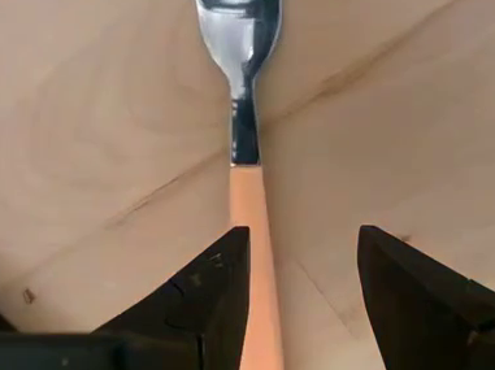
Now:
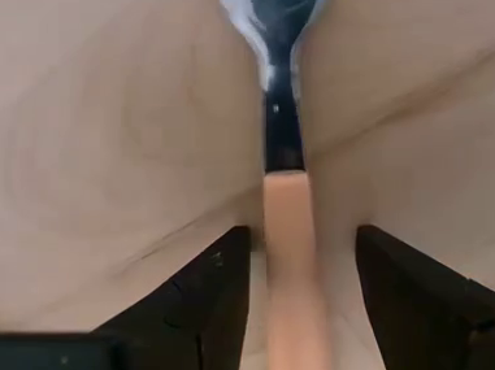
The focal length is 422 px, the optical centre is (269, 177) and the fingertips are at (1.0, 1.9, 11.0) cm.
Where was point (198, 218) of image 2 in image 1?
[180, 176]
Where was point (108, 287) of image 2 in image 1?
[107, 236]
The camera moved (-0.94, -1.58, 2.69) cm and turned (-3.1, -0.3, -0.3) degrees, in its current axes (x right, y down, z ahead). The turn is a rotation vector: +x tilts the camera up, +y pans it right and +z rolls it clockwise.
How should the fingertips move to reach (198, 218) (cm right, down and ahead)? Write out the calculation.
Same point in image 1: (180, 176)
Lens distortion: small
Without the rotation = (180, 176) rotated by (3.1, 0.3, 0.3) degrees = (182, 153)
Shift in y = 153 - 218 = -65 px
Pixels from centre = 153 - 177 = -24 px
Depth = (focal length · move down - pixels from centre · move ahead) / shift = (422 · (-1.58) - (-24) · 2.69) / (-65) = (-666.76 - (-64.56)) / (-65) = -602.2 / (-65) = 9.3 cm
Right of the camera = (x - centre x) · depth / focal length = (198 - 269) · 9.3 / 422 = -1.6 cm
Down from the camera = (y - centre y) · depth / focal length = (218 - 177) · 9.3 / 422 = 0.9 cm
Offset = (right, down, depth) - fingertips = (-1.6, 0.9, 9.3) - (1.0, 1.9, 11.0) = (-2.6, -1.0, -1.7) cm
If I closed now, would that point be between the fingertips? maybe
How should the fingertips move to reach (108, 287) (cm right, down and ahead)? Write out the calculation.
Same point in image 1: (107, 236)
Lens distortion: small
Without the rotation = (107, 236) rotated by (3.1, 0.3, 0.3) degrees = (110, 212)
Shift in y = 212 - 287 = -75 px
Pixels from centre = 212 - 177 = 35 px
Depth = (focal length · move down - pixels from centre · move ahead) / shift = (422 · (-1.58) - 35 · 2.69) / (-75) = (-666.76 - 94.15) / (-75) = -760.91 / (-75) = 10.1 cm
Right of the camera = (x - centre x) · depth / focal length = (108 - 269) · 10.1 / 422 = -3.9 cm
Down from the camera = (y - centre y) · depth / focal length = (287 - 177) · 10.1 / 422 = 2.6 cm
Offset = (right, down, depth) - fingertips = (-3.9, 2.6, 10.1) - (1.0, 1.9, 11.0) = (-4.9, 0.7, -0.9) cm
If I closed now, would that point be between the fingertips? maybe
